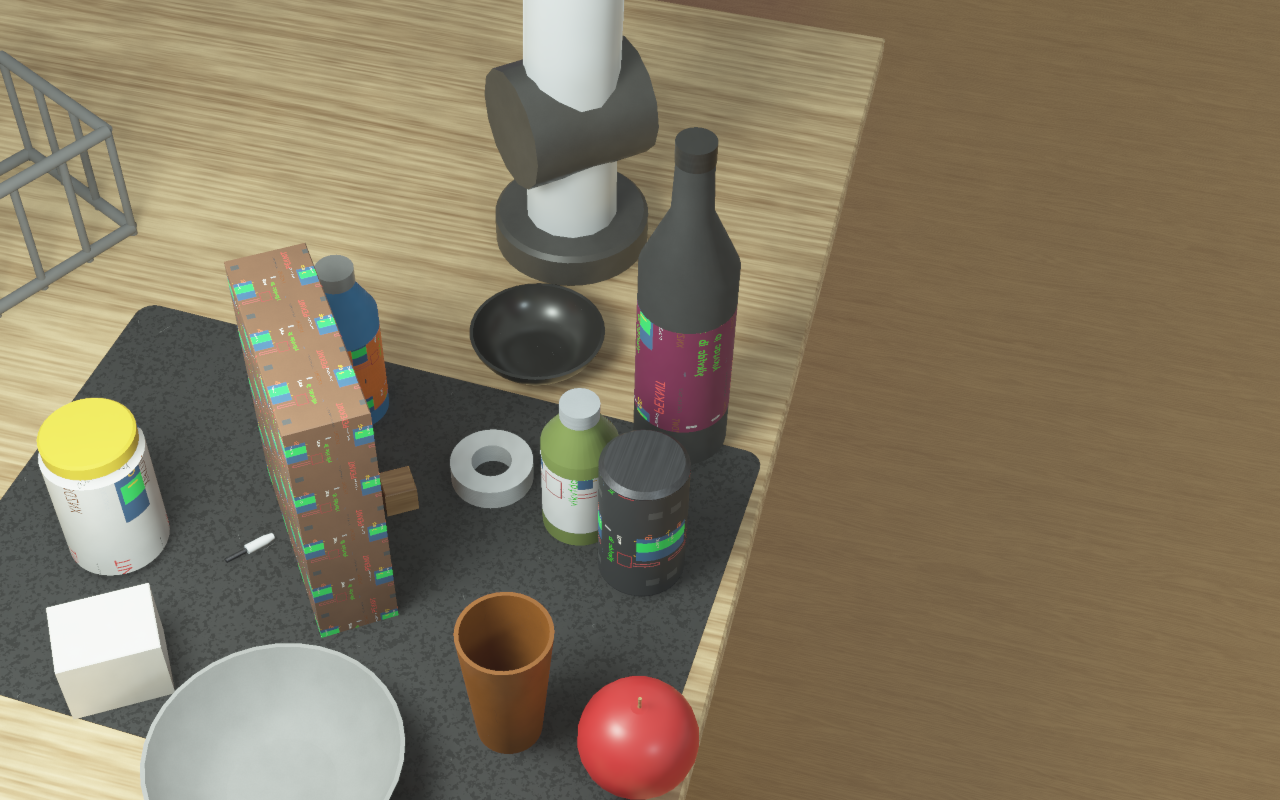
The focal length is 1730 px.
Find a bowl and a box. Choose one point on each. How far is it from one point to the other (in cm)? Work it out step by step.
Bowl: at (537, 333), depth ≈ 148.2 cm
Box: at (314, 437), depth ≈ 111.7 cm
Gap in the image plane ≈ 14.7 cm
Depth gap = 148.2 − 111.7 = 36.5 cm
Total distance = √(gap in the image plane² + depth gap²) = √(14.7² + 36.5²) = 39.3 cm
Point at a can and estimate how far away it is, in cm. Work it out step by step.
Position in the image: (642, 511)
Edges: (598, 513), (687, 513)
Size in pixels = 687 − 598 = 89 px
True size ≈ 6.4 cm
Distance from the camera = focal length × true size ÷ size in pixels = 1730 × 6.4 ÷ 89 = 124.4 cm
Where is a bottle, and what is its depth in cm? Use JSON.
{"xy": [573, 467], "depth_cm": 126.7}
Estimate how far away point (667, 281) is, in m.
1.25
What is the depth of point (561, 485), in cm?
128.6
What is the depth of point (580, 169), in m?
1.45
